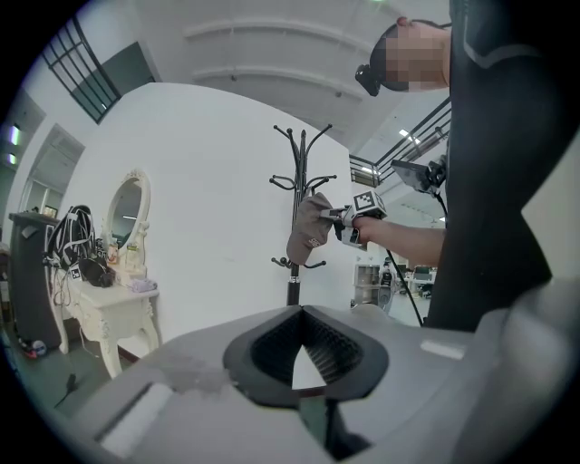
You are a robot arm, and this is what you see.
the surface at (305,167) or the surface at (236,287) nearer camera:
The surface at (305,167)
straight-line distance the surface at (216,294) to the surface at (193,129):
138 centimetres
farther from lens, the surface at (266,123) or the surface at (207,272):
The surface at (266,123)
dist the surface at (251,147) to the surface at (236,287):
100 centimetres
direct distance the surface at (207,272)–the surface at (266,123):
125 centimetres
